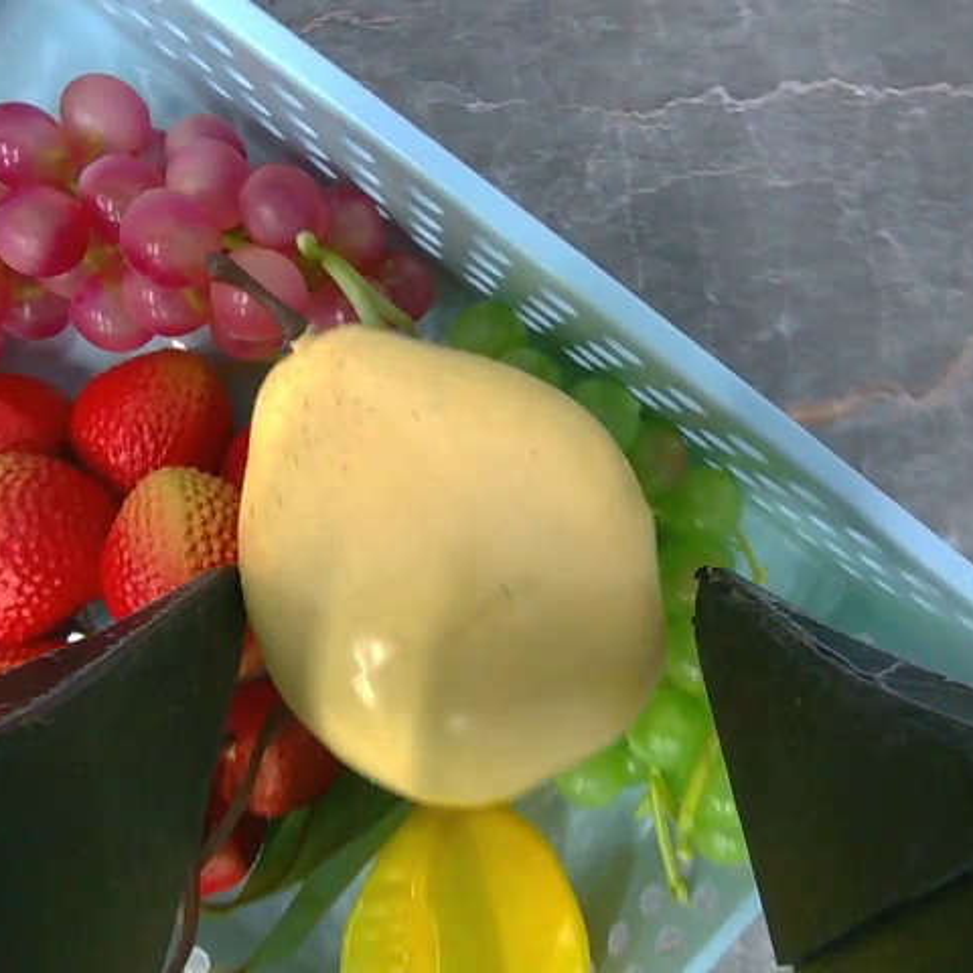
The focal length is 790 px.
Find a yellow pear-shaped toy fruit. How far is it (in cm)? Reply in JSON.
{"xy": [446, 536], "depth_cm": 12.0}
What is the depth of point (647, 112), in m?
0.204
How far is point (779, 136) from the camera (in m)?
0.205
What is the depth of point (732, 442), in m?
0.154
